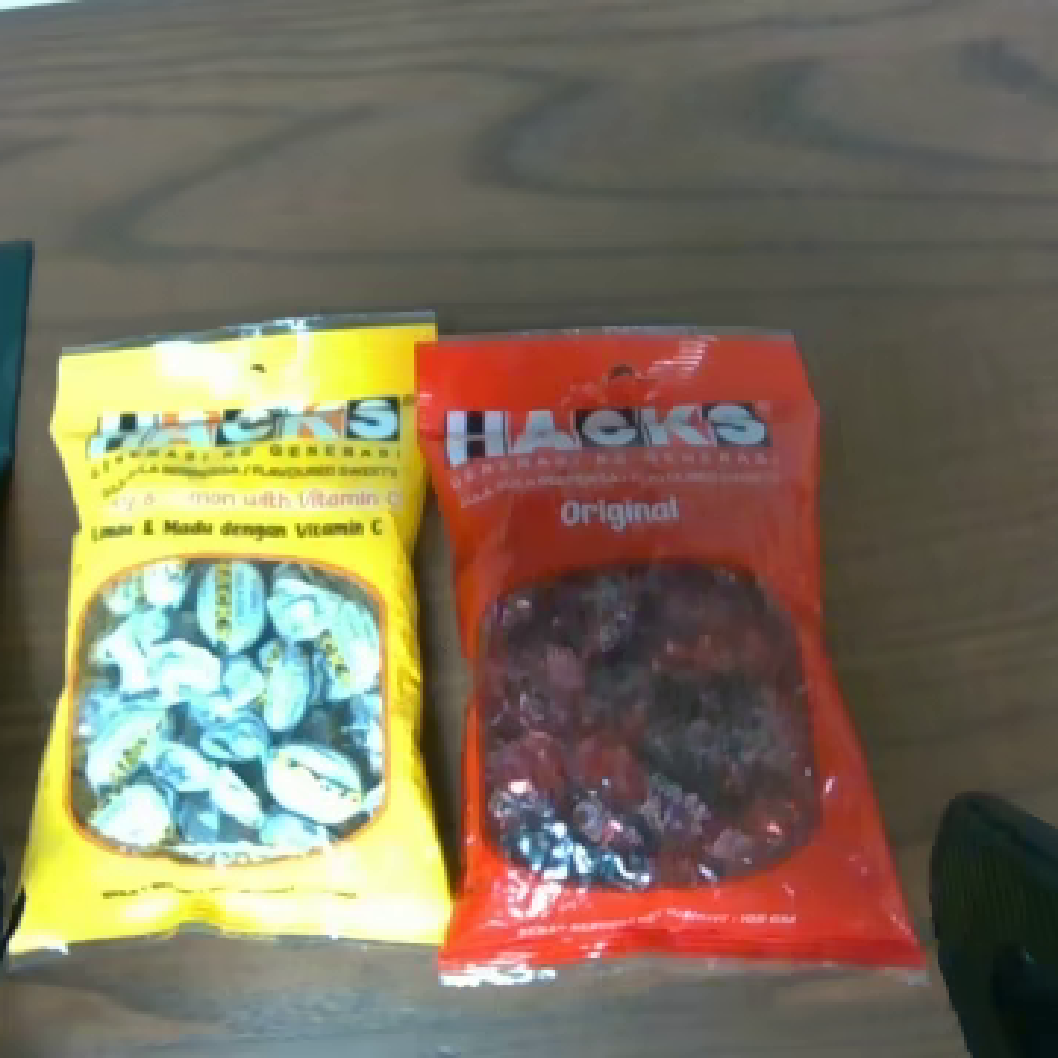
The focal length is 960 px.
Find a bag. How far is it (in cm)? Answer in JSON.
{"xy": [674, 836], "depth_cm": 22.4}
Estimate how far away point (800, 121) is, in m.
0.316
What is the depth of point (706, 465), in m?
0.254
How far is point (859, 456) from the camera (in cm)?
27.8
